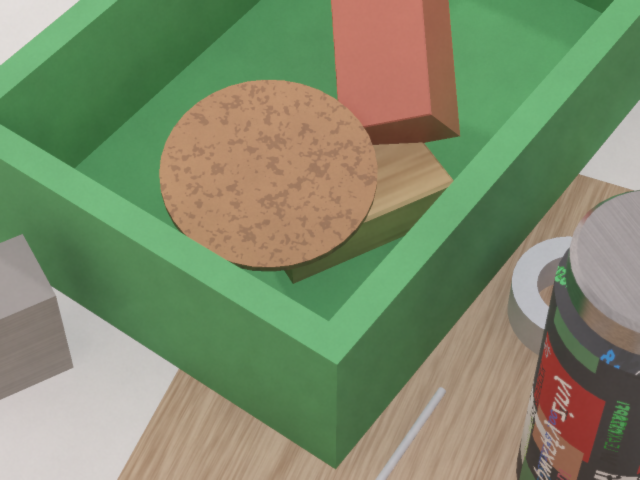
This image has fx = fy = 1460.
the coaster @ (269, 174) depth estimate: 599 mm.
camera-nearest of point (382, 395) and point (499, 117): Point (382, 395).
measured depth of point (327, 248): 583 mm.
